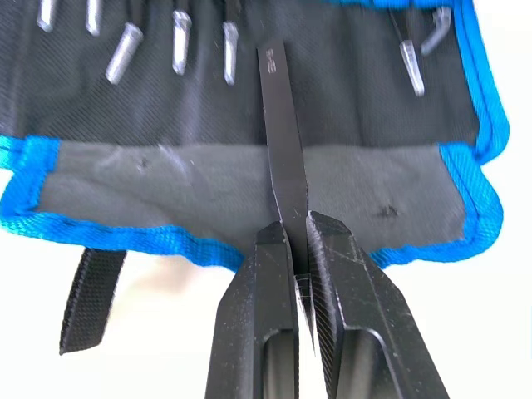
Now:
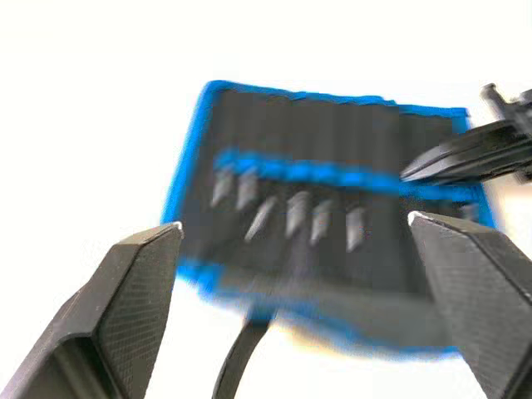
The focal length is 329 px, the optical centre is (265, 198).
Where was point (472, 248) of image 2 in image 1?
on the gripper
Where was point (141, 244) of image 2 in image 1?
on the gripper
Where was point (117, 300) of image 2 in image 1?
on the gripper
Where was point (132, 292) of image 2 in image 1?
on the gripper
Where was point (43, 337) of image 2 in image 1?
on the gripper
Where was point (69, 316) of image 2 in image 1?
on the gripper
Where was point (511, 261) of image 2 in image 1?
on the gripper
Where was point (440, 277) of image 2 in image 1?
on the gripper
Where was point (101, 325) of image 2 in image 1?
on the gripper
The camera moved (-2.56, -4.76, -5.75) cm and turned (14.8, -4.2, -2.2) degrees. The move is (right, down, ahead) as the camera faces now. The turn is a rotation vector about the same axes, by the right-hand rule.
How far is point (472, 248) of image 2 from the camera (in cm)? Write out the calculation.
Same point in image 1: it moves with the camera, so can't triangulate
Estimated depth ≈ 7.4 cm
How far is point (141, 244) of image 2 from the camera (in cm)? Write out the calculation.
Same point in image 1: it moves with the camera, so can't triangulate
Estimated depth ≈ 7.6 cm
